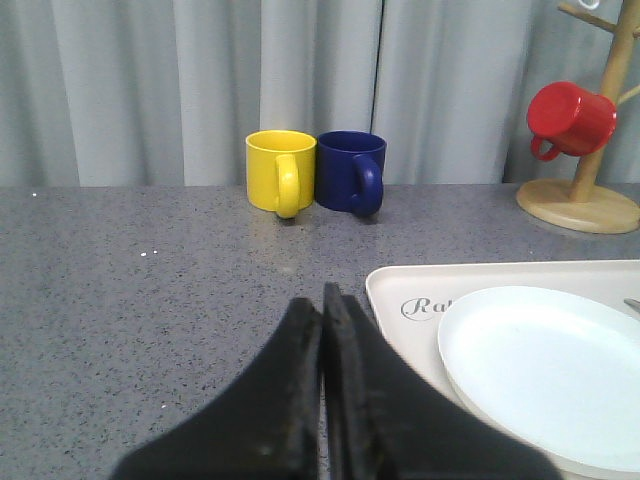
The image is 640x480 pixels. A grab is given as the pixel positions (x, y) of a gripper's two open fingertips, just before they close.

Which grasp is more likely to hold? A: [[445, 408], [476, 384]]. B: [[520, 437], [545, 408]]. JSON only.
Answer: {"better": "A", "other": "slips"}

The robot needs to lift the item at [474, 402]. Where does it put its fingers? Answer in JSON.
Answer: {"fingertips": [[468, 427], [492, 406]]}

